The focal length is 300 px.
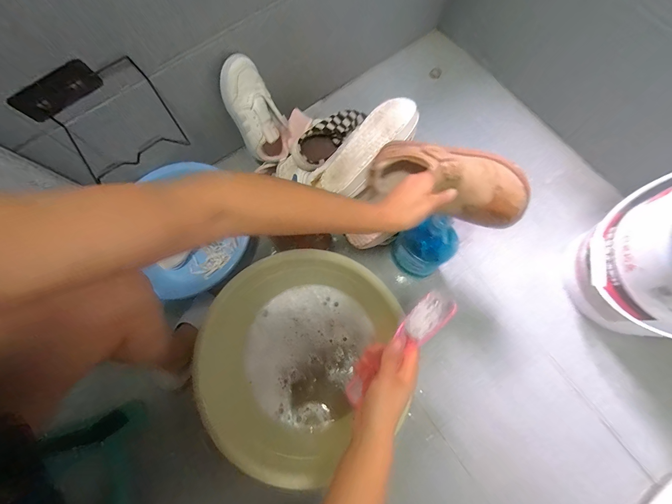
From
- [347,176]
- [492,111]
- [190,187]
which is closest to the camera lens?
[190,187]

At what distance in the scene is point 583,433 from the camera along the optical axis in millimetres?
613

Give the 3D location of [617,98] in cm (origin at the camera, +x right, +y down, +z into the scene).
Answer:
(68.2, -37.2, 72.1)

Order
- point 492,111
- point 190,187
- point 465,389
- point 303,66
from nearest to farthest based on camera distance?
point 190,187
point 465,389
point 303,66
point 492,111

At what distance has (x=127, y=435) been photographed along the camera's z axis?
0.65 m

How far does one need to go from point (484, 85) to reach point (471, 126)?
13.1 cm

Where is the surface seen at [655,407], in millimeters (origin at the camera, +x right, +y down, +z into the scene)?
(671, 327, 623)

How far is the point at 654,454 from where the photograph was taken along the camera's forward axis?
595 mm

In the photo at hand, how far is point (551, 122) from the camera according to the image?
0.82 metres

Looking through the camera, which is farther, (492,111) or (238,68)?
(492,111)

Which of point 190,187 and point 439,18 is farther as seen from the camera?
point 439,18

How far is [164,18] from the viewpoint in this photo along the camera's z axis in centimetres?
56.6

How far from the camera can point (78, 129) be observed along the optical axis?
574 millimetres

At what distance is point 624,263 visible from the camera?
21.11 inches

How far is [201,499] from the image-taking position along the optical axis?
24.53 inches

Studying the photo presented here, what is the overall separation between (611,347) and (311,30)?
0.99m

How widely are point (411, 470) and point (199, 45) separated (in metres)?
0.96

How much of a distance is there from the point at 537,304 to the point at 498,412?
25.6 cm

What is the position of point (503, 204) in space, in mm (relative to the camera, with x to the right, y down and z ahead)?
(240, -68, 425)

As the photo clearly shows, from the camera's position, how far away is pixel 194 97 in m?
0.65

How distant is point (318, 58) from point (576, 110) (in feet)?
2.26

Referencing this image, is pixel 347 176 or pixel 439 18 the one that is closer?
pixel 347 176

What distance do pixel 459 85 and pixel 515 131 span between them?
206 mm
